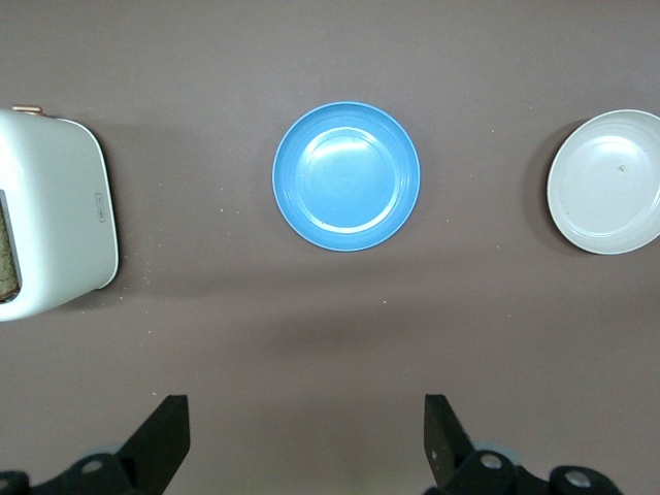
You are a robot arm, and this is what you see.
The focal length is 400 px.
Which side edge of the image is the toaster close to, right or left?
Left
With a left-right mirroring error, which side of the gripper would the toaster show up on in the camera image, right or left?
Right
